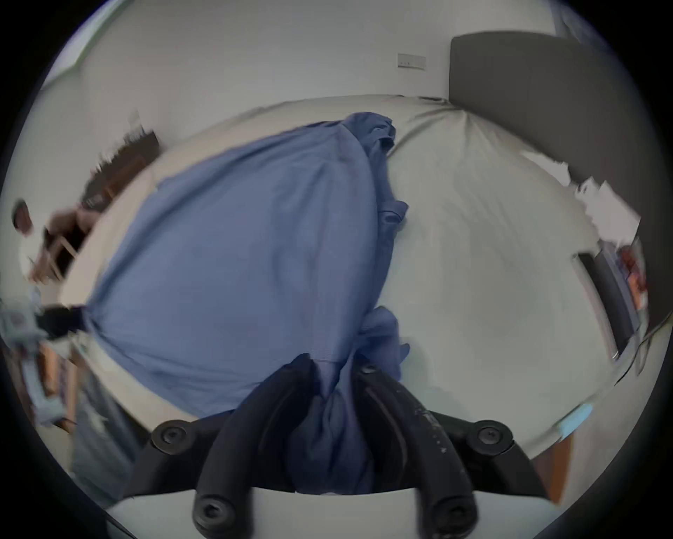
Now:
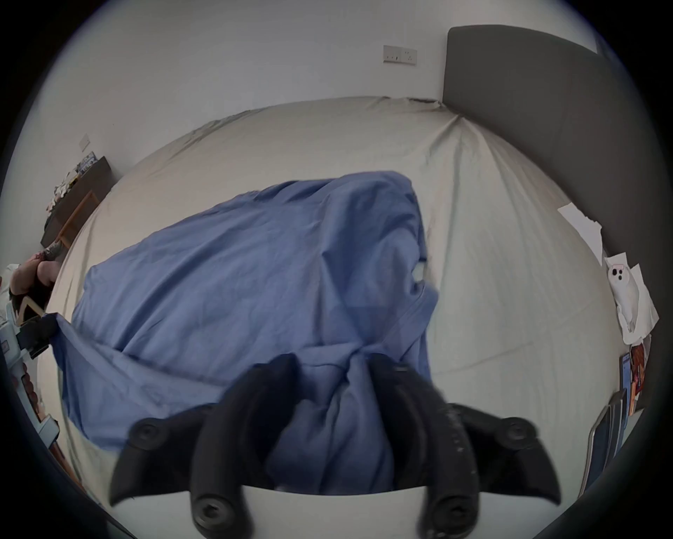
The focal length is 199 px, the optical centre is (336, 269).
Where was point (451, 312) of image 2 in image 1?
[410, 151]
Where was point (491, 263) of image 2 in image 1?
[441, 143]
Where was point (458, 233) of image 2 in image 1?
[422, 135]
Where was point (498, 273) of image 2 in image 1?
[445, 145]
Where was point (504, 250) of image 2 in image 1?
[453, 141]
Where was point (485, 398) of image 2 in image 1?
[432, 171]
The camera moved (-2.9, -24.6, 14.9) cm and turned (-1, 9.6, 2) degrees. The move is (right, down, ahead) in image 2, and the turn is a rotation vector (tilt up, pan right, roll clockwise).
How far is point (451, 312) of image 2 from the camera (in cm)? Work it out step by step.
Same point in image 1: (410, 151)
Lens distortion: too large to triangulate
Depth ≈ 14.9 cm
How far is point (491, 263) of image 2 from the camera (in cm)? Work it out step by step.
Same point in image 1: (441, 143)
Lens distortion: too large to triangulate
Depth ≈ 17.3 cm
